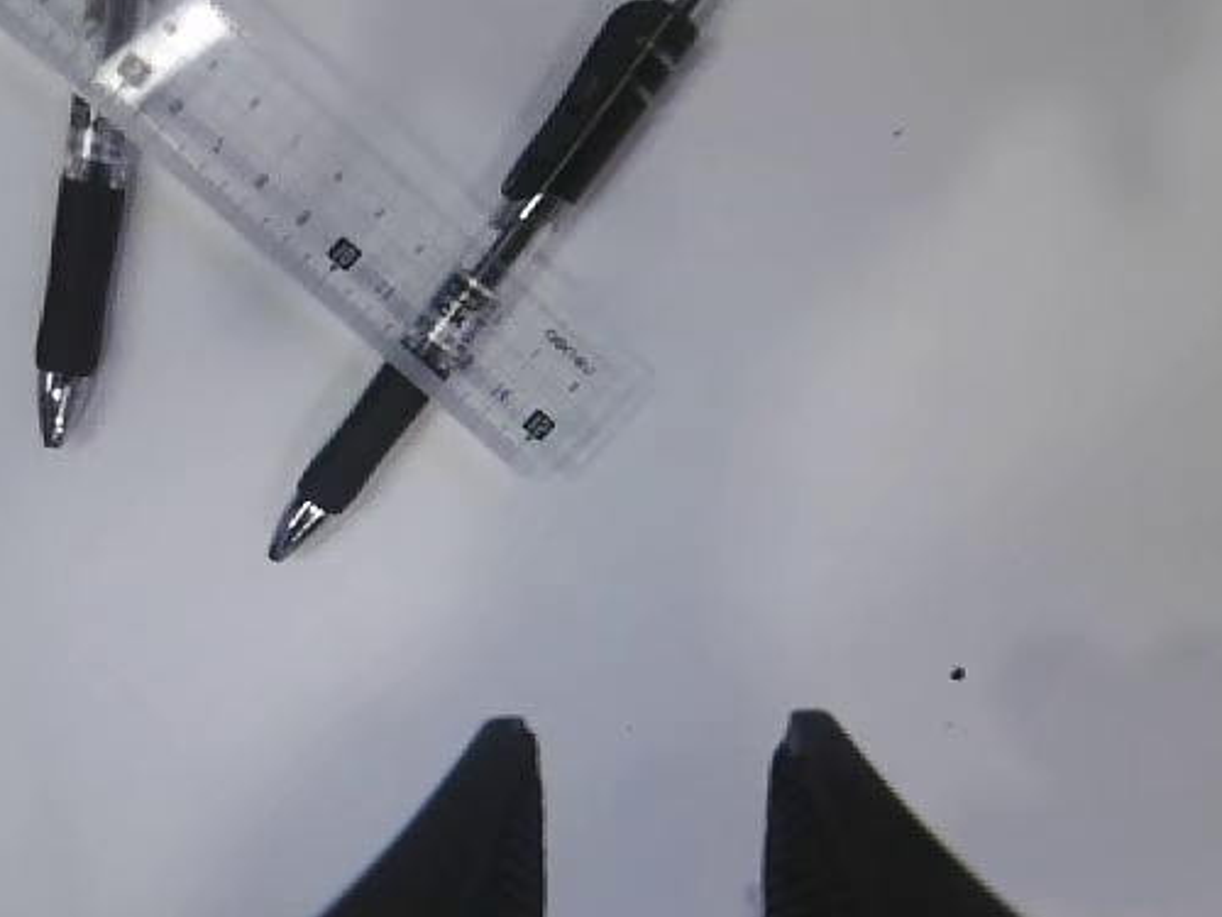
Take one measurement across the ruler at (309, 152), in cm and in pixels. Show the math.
Real size ≈ 3.7 cm
Opposite edges: (239, 234), (356, 98)
Size in pixels = sqrt((356 - 239)^2 + (234 - 98)^2) = 179 px
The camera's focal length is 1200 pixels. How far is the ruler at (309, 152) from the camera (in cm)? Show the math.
Depth = focal length * real size / size in pixels = 1200 * 3.7 / 179 = 24.8 cm
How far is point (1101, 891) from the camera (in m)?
0.282
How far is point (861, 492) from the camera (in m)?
0.262
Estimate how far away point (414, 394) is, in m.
0.246
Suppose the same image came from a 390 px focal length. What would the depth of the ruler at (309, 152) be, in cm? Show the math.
Depth = focal length * real size / size in pixels = 390 * 3.7 / 179 = 8.1 cm
